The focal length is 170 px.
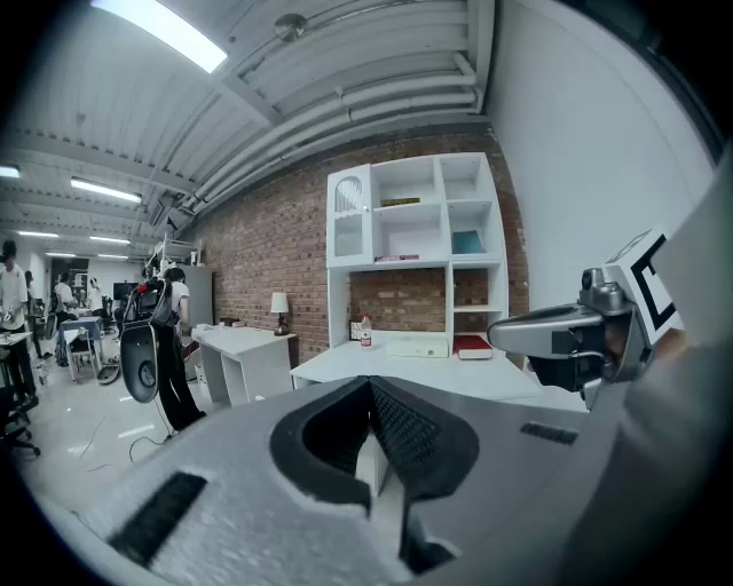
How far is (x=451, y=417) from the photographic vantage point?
57 mm

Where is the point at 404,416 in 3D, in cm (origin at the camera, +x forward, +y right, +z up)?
(7.1, 1.9, -6.0)

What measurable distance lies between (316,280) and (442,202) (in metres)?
1.112

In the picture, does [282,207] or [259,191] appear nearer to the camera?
[282,207]

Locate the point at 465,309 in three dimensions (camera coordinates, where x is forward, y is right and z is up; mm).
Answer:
(799, 501, -90)

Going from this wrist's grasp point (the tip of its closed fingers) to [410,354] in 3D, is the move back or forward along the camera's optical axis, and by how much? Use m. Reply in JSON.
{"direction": "forward", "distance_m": 0.764}

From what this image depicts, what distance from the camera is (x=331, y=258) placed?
102.6 cm

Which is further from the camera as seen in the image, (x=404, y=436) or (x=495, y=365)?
(x=495, y=365)

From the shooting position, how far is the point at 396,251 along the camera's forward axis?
1.160 m

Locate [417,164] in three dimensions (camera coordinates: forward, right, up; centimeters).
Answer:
(91.2, 32.1, 80.0)

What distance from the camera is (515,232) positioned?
0.957 metres

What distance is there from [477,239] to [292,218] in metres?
1.577

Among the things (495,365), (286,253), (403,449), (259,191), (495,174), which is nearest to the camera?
(403,449)

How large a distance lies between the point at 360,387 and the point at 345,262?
937 millimetres

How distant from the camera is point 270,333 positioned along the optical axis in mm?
1503

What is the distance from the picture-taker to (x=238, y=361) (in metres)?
0.985

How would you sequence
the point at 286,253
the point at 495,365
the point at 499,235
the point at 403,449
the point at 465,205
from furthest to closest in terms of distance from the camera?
the point at 286,253 → the point at 465,205 → the point at 499,235 → the point at 495,365 → the point at 403,449

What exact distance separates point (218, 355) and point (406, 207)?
2.000 m

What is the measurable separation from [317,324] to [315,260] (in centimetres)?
55.6

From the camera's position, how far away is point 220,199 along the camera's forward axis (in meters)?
1.974

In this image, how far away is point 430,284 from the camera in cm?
115.2

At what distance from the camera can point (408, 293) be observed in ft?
3.938

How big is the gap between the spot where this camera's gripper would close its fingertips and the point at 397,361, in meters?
0.792

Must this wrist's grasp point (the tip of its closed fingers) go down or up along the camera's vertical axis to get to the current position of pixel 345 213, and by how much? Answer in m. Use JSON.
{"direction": "up", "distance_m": 0.533}

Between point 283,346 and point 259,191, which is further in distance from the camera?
point 259,191

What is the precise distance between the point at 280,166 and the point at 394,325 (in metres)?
2.102

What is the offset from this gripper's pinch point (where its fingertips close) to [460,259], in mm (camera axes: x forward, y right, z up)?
(696, 474, 220)
